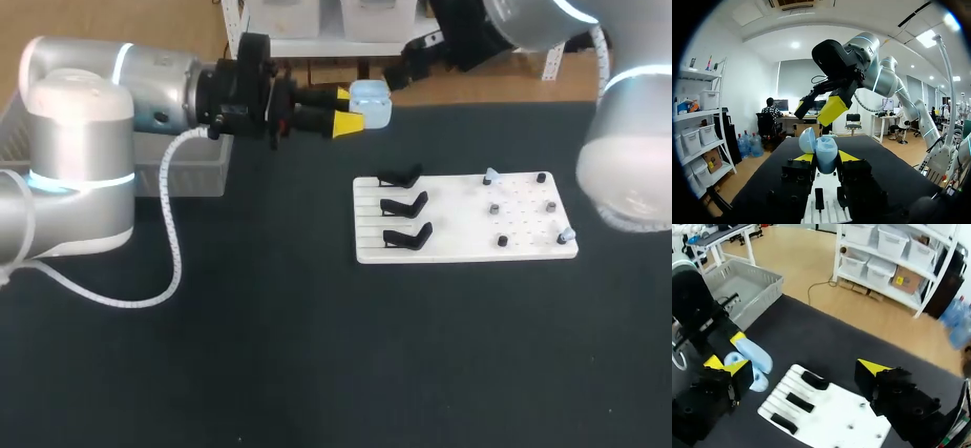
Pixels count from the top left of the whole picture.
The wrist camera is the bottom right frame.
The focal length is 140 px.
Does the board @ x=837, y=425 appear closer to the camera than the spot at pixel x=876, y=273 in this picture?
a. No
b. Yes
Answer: b.
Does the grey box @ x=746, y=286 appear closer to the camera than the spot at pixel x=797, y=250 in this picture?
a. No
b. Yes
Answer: b.
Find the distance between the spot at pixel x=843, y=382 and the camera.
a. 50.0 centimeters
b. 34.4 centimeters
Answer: b.
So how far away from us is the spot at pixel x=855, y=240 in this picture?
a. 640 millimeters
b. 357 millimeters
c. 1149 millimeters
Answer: c.
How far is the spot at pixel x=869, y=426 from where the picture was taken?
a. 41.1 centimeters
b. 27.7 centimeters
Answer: b.
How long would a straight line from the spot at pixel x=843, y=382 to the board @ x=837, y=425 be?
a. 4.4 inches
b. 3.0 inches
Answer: a.
